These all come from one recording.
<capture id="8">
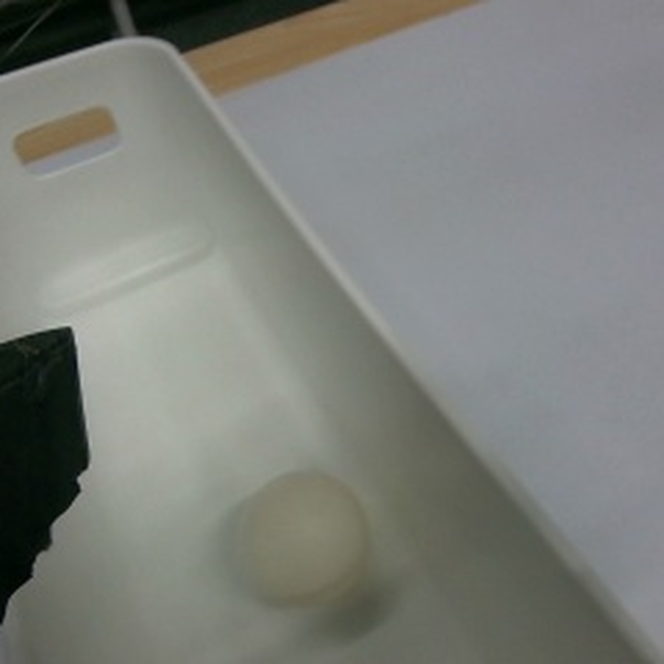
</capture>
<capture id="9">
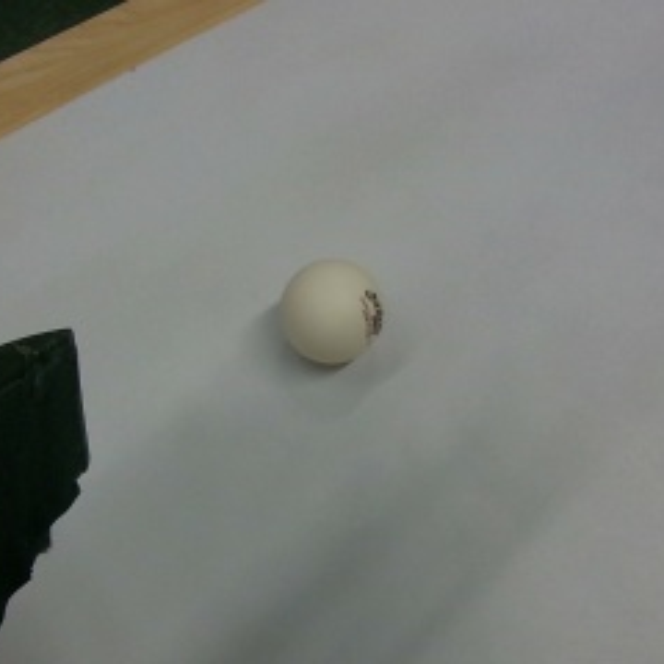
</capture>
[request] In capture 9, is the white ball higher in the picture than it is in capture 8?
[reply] Yes
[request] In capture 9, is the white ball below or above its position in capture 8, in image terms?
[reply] Above
